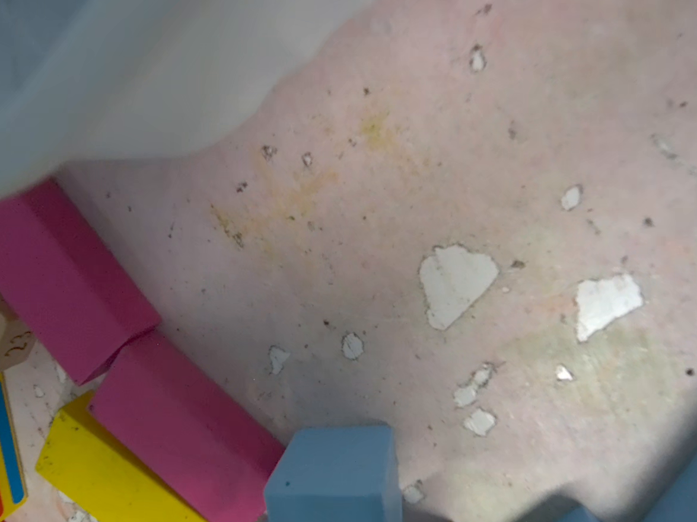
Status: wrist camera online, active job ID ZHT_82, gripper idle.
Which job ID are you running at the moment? Job ID ZHT_82
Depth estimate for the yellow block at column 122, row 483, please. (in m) 0.114 m
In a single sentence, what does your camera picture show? It shows several brightly coloured blocks on a scuffed, pinkish surface, with a blurry whitish shape in the upper left.
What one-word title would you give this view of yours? Blocks
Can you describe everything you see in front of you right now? I'm looking down at a worn, pinkish surface with chipped white patches, dark specks and yellowish stains. Two magenta blocks, a yellow block and a light blue block sit along the left and bottom, with more blue at the lower right. A pale, blurry shape covers the upper left corner.
